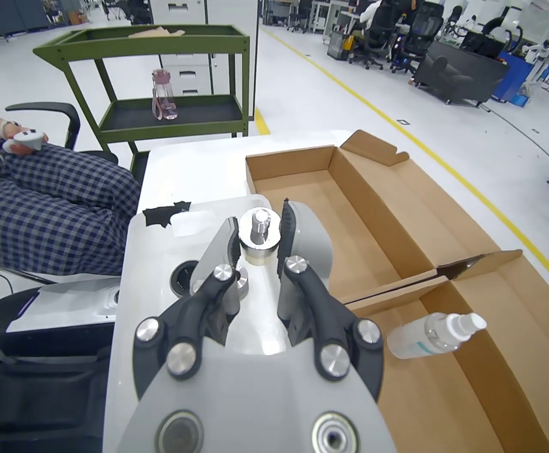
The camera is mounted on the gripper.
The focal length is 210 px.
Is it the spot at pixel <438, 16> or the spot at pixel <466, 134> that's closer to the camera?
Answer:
The spot at pixel <466, 134>
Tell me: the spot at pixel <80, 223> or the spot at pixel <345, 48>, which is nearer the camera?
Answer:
The spot at pixel <80, 223>
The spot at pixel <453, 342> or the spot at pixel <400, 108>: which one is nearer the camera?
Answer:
The spot at pixel <453, 342>
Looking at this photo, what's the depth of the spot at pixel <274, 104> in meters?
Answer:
2.16 m
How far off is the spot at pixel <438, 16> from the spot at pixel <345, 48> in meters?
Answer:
1.47 m
